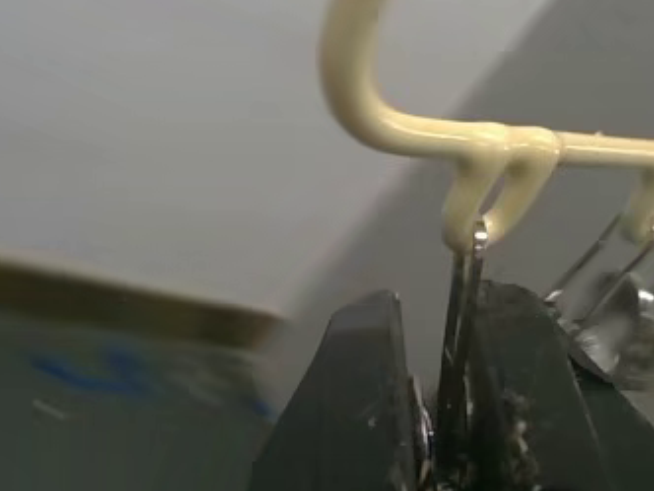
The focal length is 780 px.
Say which is nearer to the lens: the clip near (456, 391) or point (599, 488).

In this photo, of the clip near (456, 391) and point (599, 488), the one closer to the camera is point (599, 488).

Please tell me the depth of point (526, 417) as seen from the camera. I need it in millimetres.

The depth of point (526, 417) is 68 mm.

Quick one: depth of point (469, 486)? I need it in millimetres.

In camera coordinates, point (469, 486) has a depth of 82 mm.

I want to know how far point (438, 474) is from the camera. I need it in millimetres.

Judging by eye, point (438, 474) is 84 mm from the camera.

Estimate, in the real 3D scene, the distance from the clip near (456, 391) to point (320, 434). I need it in millimetres.

Taking depth into account, the clip near (456, 391) and point (320, 434) are 20 mm apart.

I'm checking: point (597, 428) further than 100 mm from the camera?

no

Say the depth of point (320, 434). I need it in millimetres.

The distance between the lens and point (320, 434) is 72 mm.

